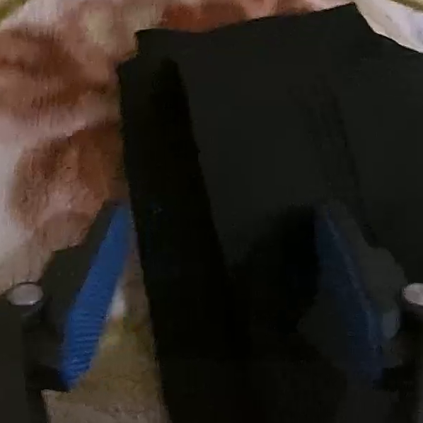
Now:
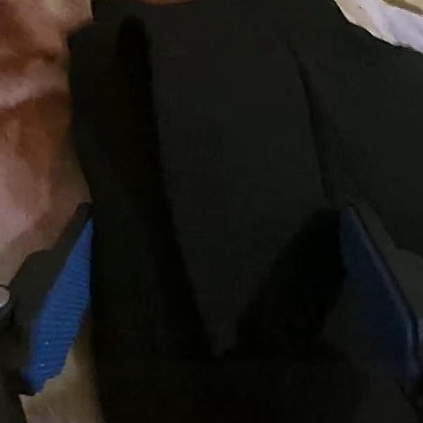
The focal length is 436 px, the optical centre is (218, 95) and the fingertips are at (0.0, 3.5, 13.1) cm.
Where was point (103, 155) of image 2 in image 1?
[158, 178]
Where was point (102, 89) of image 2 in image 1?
[148, 117]
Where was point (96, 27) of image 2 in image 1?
[139, 58]
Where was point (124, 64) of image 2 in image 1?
[161, 97]
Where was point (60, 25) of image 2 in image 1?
[107, 56]
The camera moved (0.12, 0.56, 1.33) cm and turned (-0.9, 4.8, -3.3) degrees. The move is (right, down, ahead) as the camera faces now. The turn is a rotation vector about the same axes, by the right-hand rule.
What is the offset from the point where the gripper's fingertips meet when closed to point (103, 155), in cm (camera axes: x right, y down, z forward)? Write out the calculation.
Match in image 1: (158, 178)
Lens distortion: too large to triangulate
Depth ~ 12.3 cm
Right of the camera ~ -3.4 cm
Down from the camera ~ 1.8 cm
From the fingertips = (right, down, depth) - fingertips = (-3.4, 1.8, 12.3) - (0.0, 3.5, 13.1) = (-3.4, -1.7, -0.8) cm
If I closed now, would that point be between the fingertips? no
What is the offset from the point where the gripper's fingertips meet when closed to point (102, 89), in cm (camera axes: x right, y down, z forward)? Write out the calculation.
Match in image 1: (148, 117)
Lens distortion: small
Corrected for the turn = (148, 117) rotated by (0.9, -4.8, 3.3) degrees = (109, 105)
Parallax in y = 105 - 89 = 16 px
Pixels from centre = 105 - 95 = 10 px
Depth = (focal length * move down - pixels from centre * move ahead) / parallax = (436 * 0.56 - 10 * 1.33) / 16 = (244.16 - 13.3) / 16 = 230.86 / 16 = 14.4 cm
Right of the camera ~ -4.0 cm
Down from the camera ~ -0.2 cm
From the fingertips = (right, down, depth) - fingertips = (-4.0, -0.2, 14.4) - (0.0, 3.5, 13.1) = (-4.0, -3.7, 1.3) cm
If I closed now, would that point be between the fingertips? no
